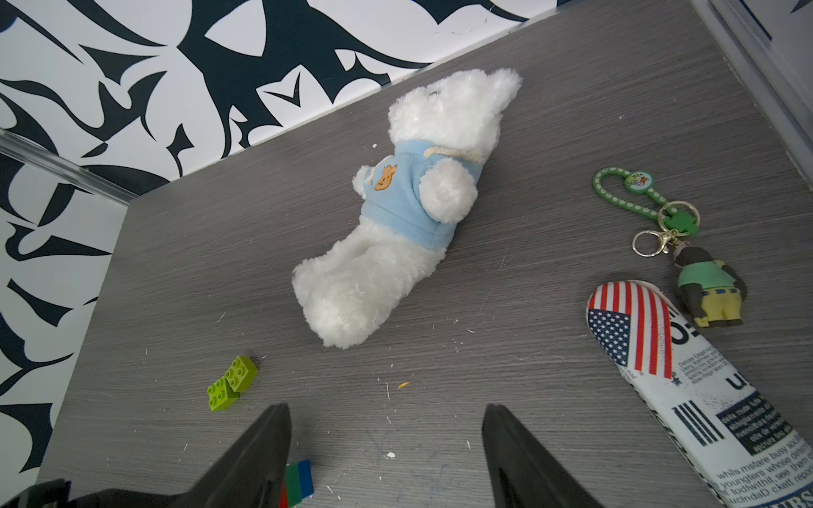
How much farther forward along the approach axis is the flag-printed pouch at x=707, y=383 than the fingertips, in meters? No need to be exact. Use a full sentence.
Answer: The gripper's remaining advance to be level with the flag-printed pouch at x=707, y=383 is 0.08 meters.
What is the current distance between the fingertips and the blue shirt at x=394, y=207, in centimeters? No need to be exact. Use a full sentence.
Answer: From the fingertips, the distance to the blue shirt at x=394, y=207 comes to 21 centimeters.
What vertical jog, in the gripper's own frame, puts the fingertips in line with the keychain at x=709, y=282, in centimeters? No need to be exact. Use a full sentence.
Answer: The up/down move of the end effector in its own frame that lines it up with the keychain at x=709, y=282 is 3 centimeters down.
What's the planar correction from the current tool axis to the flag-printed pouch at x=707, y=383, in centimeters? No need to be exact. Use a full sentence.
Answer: The alignment correction needed for the flag-printed pouch at x=707, y=383 in gripper coordinates is 22 centimeters right and 7 centimeters down.
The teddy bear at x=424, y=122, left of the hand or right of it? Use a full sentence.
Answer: Relative to the gripper, the teddy bear at x=424, y=122 is on the right.
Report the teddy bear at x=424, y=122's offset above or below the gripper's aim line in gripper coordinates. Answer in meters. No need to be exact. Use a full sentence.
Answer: The up/down offset of the teddy bear at x=424, y=122 from the tool axis, in the tool frame, is 0.07 meters up.
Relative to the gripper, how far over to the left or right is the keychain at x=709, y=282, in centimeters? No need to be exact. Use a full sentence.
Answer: For the fingers to line up with the keychain at x=709, y=282, the hand should shift 25 centimeters right.
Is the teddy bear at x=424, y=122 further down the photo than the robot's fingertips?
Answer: No.
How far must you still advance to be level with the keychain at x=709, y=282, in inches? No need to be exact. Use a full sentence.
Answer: The approach depth from the fingertips to the keychain at x=709, y=282 is about 5 inches.
